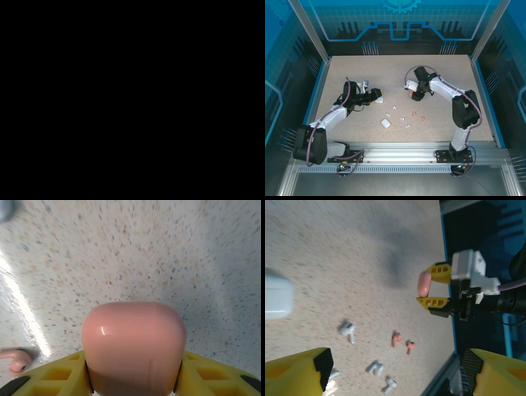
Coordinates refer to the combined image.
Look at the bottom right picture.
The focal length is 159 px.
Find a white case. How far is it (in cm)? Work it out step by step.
Location: (276, 298)
Endpoints: (279, 274), (279, 318)
Size in pixels = 318 - 274 = 44 px
True size ~ 4.6 cm
Distance from the camera = focal length * true size / size in pixels = 159 * 4.6 / 44 = 16.6 cm
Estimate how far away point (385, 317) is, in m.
0.33
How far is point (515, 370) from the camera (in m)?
0.07
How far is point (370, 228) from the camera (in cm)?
31.1
